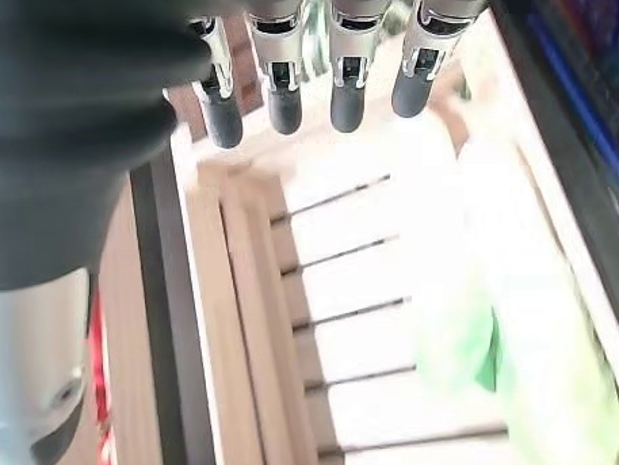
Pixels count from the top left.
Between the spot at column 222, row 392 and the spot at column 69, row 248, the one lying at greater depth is the spot at column 222, row 392.
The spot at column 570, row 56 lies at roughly 47 centimetres from the camera.
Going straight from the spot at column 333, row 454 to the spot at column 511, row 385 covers 27 centimetres.
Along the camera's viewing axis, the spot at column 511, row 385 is 41 centimetres out.
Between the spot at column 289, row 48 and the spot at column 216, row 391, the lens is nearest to the spot at column 289, row 48.
